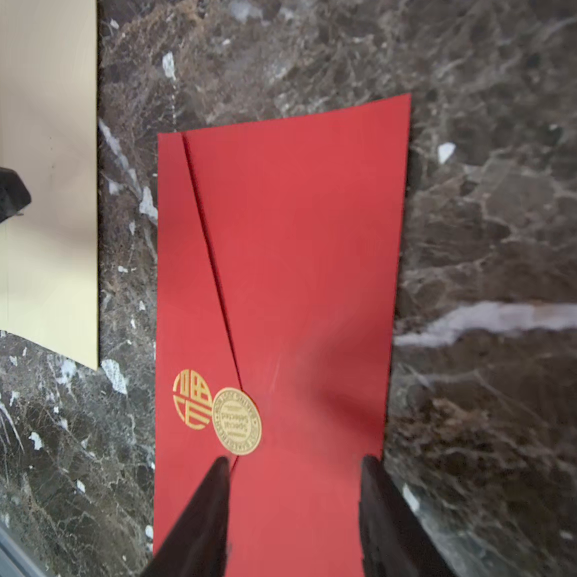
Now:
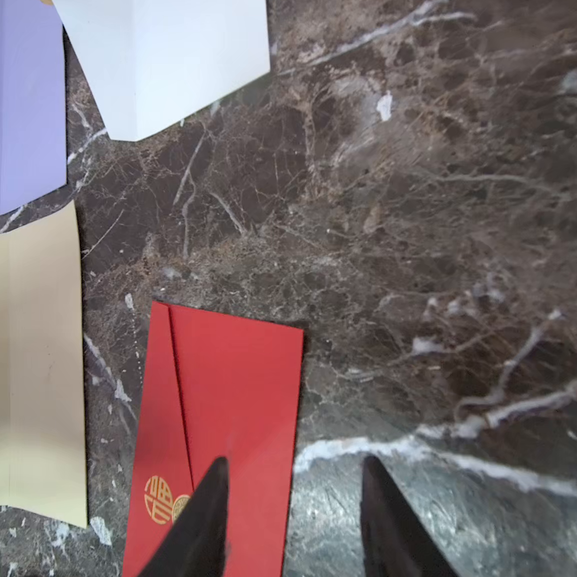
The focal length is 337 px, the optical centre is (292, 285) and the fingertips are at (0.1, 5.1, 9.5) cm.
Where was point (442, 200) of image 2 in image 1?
out of view
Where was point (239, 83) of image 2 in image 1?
out of view
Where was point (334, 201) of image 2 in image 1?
out of view
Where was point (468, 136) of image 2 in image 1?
out of view
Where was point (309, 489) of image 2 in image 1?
[446, 374]
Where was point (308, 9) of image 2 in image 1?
out of view
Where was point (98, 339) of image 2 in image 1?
[120, 127]
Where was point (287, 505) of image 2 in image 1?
[385, 398]
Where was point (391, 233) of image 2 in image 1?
out of view
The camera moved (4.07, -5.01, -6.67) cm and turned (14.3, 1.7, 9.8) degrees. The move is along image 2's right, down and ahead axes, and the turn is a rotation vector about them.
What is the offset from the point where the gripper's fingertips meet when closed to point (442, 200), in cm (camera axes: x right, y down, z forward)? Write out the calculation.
Same point in image 1: out of view, so can't triangulate
Estimated depth ≈ 14.2 cm
Right of the camera ≈ 6.3 cm
Down from the camera ≈ -3.3 cm
From the fingertips = (right, down, depth) − fingertips = (6.3, -3.3, 14.2) − (0.1, 5.1, 9.5) = (6.2, -8.4, 4.7) cm
Is that point where the fingertips would close? no
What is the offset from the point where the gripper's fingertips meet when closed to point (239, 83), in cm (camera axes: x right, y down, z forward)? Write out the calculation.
Same point in image 1: out of view, so can't triangulate
Estimated depth ≈ 19.4 cm
Right of the camera ≈ -3.1 cm
Down from the camera ≈ -10.9 cm
From the fingertips = (right, down, depth) − fingertips = (-3.1, -10.9, 19.4) − (0.1, 5.1, 9.5) = (-3.2, -16.0, 9.9) cm
Is that point where the fingertips would close? no
